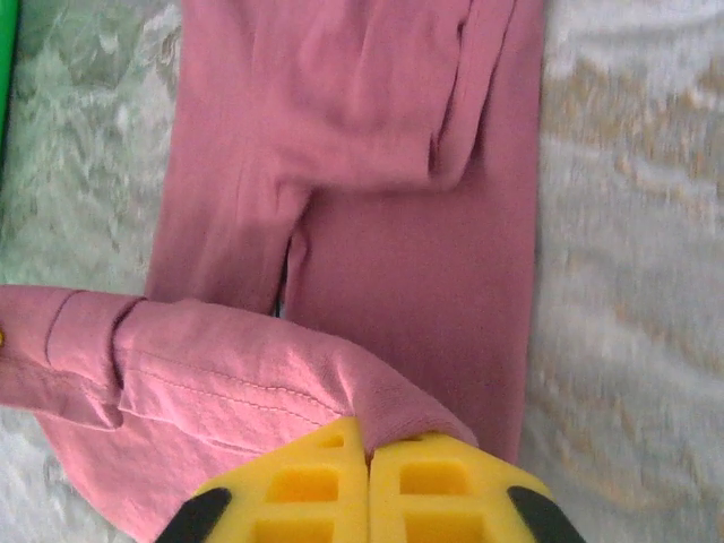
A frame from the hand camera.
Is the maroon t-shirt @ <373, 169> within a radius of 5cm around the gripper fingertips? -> No.
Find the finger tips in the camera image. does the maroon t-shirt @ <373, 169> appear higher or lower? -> Higher.
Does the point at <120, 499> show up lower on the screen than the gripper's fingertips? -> Yes.
